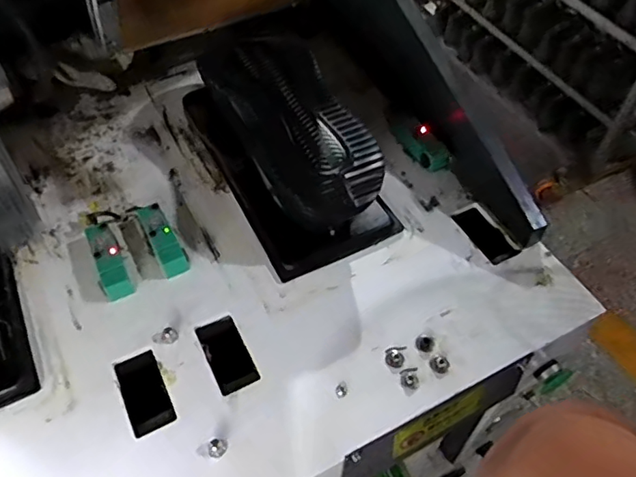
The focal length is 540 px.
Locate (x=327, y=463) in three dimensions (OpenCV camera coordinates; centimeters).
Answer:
(0.8, 19.1, 46.1)

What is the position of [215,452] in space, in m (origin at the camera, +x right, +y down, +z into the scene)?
(-0.086, 0.180, 0.457)

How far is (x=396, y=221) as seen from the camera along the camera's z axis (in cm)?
60.4

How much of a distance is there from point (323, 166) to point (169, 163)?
23.6 centimetres

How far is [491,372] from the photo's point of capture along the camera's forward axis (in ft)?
1.671

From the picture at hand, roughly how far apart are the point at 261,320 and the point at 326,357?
0.075 m

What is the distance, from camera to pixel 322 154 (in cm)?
53.7

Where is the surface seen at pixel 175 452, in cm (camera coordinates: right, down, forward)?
(-12.2, 18.3, 46.4)

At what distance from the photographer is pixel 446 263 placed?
0.582m

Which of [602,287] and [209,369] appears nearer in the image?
[209,369]

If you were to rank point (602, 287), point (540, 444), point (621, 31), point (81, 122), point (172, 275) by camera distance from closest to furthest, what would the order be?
point (540, 444)
point (172, 275)
point (81, 122)
point (621, 31)
point (602, 287)

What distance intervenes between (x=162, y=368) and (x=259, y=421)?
0.106m

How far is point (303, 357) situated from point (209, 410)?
9.8cm

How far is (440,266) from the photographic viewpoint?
0.579 m

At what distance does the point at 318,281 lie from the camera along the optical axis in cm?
56.1

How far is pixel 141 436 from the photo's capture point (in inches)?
18.60

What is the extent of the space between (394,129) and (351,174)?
212 millimetres

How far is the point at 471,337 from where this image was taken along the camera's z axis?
20.89 inches

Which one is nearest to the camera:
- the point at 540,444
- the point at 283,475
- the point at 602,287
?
the point at 540,444

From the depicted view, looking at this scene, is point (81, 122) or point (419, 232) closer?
point (419, 232)

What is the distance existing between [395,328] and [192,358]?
0.197 meters

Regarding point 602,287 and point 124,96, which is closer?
point 124,96

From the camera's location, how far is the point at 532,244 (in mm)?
607
